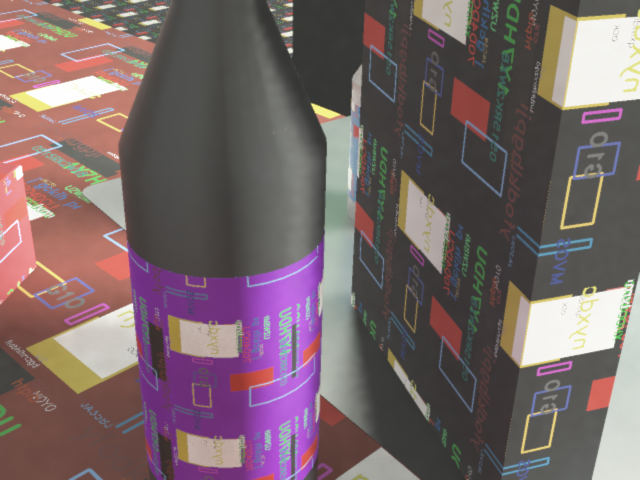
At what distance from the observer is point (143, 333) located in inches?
13.43

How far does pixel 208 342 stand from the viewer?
324mm

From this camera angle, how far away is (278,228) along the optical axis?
309mm

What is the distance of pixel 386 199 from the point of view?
48.5cm

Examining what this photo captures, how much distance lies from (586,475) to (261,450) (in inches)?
6.41

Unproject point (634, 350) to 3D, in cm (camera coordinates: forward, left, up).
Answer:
(53.3, -18.8, -6.6)

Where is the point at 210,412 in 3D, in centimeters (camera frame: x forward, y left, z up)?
(34.0, 4.2, -6.6)

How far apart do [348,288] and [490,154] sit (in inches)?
9.27

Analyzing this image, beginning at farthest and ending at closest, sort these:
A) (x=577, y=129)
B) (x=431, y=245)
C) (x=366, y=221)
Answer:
(x=366, y=221), (x=431, y=245), (x=577, y=129)

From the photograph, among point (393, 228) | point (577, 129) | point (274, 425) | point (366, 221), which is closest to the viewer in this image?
point (577, 129)

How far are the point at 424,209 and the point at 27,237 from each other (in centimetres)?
28.5

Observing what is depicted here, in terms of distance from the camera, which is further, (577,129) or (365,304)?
(365,304)

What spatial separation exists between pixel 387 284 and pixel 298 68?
6.519ft

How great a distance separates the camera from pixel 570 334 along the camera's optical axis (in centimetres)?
36.8

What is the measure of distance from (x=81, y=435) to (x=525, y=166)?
266 millimetres

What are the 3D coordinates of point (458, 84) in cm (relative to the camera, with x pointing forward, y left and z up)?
(38.5, -6.0, 6.7)

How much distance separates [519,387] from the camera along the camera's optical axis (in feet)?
1.224

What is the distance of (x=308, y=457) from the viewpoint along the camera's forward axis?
37.8cm

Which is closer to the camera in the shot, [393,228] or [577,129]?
[577,129]

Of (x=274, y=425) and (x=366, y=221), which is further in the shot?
(x=366, y=221)

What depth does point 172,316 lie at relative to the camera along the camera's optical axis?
32.3cm

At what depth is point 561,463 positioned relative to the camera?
406 millimetres

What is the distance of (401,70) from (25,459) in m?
0.269
